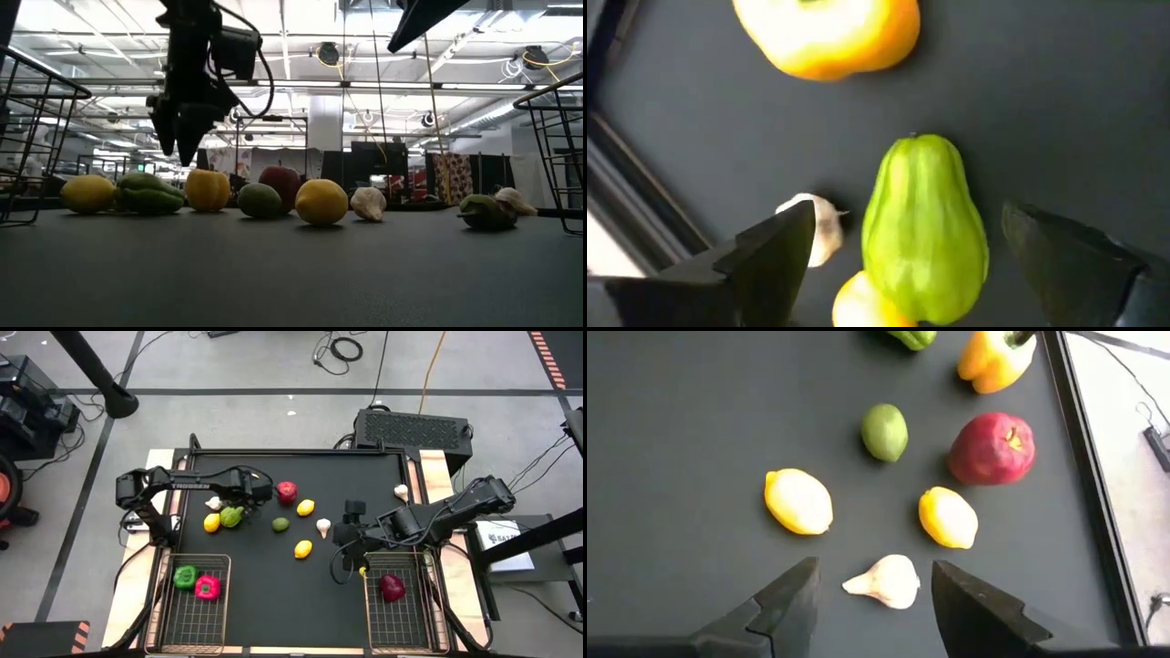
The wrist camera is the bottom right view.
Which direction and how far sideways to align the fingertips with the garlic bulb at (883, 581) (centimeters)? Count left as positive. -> -2
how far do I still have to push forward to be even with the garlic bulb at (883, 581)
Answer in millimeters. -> 154
